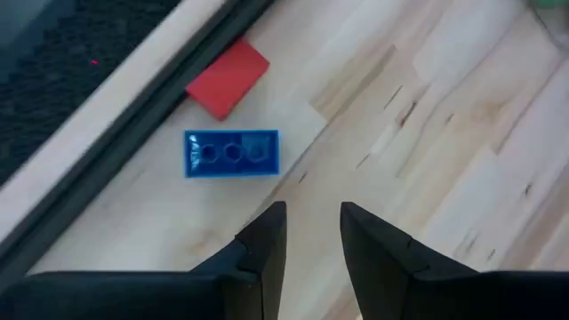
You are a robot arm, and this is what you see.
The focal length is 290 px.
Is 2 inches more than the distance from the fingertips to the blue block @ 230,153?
No.
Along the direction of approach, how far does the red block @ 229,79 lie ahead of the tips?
About 4 inches.
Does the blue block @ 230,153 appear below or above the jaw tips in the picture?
Above.
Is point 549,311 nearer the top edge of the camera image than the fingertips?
No.
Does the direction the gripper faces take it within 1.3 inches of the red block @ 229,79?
No.
